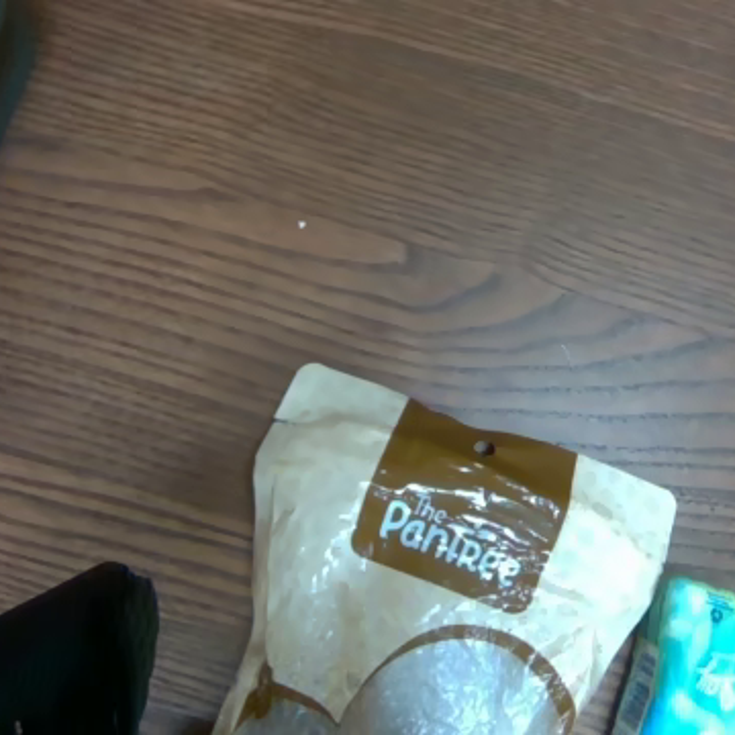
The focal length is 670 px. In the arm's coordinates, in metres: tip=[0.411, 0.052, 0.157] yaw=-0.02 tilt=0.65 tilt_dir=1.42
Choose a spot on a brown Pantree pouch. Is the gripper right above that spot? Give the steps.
Brown Pantree pouch: pixel (460, 548)
Where the gripper would land: (421, 539)
Error right in the image ~ 0.013 m
Error up in the image ~ -0.004 m
Image right, in the arm's axes = (cos(yaw), sin(yaw)) = (cos(-0.02), sin(-0.02)) = (1.000, -0.020)
Image up, in the arm's axes = (-sin(yaw), cos(yaw)) = (0.020, 1.000)
Move = error right * image right + error up * image up = 0.013 * (1.000, -0.020) + (-0.004) * (0.020, 1.000) = (0.013, -0.004) m
Goal = tip + move = (0.411, 0.052) + (0.013, -0.004) = (0.424, 0.048) m
Length of the move = sqrt(0.013**2 + (-0.004)**2) = 0.014 m
Lined up (within 0.02 m)? 0.014 < 0.02, so yes
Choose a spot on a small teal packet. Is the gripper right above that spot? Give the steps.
Small teal packet: pixel (711, 687)
Where the gripper would land: (421, 539)
Error right in the image ~ 0.102 m
Error up in the image ~ -0.050 m
Image right, in the arm's axes = (cos(yaw), sin(yaw)) = (cos(-0.02), sin(-0.02)) = (1.000, -0.020)
Image up, in the arm's axes = (-sin(yaw), cos(yaw)) = (0.020, 1.000)
Move = error right * image right + error up * image up = 0.102 * (1.000, -0.020) + (-0.050) * (0.020, 1.000) = (0.101, -0.052) m
Goal = tip + move = (0.411, 0.052) + (0.101, -0.052) = (0.512, 0.000) m
Length of the move = sqrt(0.101**2 + (-0.052)**2) = 0.114 m
Lined up (within 0.02 m)? 0.114 >= 0.02, so no
